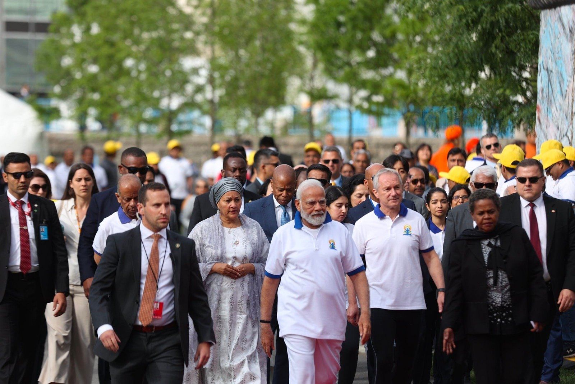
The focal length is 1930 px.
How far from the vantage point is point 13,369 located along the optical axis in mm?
17437

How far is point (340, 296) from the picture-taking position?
15320mm

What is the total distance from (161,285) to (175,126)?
46588 mm

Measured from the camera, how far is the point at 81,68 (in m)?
63.0

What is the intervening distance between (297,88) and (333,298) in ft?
130

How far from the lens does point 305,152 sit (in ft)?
94.7

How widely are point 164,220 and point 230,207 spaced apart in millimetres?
2190

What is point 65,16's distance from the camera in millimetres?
65750

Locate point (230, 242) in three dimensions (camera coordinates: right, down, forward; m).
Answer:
(-0.48, 0.42, 16.20)

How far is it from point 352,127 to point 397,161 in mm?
41531

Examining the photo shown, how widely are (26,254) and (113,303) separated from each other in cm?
378

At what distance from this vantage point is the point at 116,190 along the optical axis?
20.4 meters

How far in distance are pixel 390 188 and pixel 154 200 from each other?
3.08m

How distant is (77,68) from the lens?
207 ft

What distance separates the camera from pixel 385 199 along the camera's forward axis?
1639 cm

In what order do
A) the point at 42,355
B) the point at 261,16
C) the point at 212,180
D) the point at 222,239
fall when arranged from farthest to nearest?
the point at 261,16 → the point at 212,180 → the point at 42,355 → the point at 222,239

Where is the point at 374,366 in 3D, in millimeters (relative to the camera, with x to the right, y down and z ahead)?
(786, 1575, 17437)

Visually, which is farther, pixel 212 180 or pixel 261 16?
pixel 261 16

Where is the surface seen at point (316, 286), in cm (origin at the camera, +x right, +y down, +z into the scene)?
(23, 74, 1509)

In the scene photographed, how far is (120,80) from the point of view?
192 ft

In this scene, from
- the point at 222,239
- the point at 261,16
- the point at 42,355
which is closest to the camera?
the point at 222,239

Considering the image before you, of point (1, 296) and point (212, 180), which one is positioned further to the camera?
point (212, 180)

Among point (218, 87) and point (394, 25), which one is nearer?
point (394, 25)
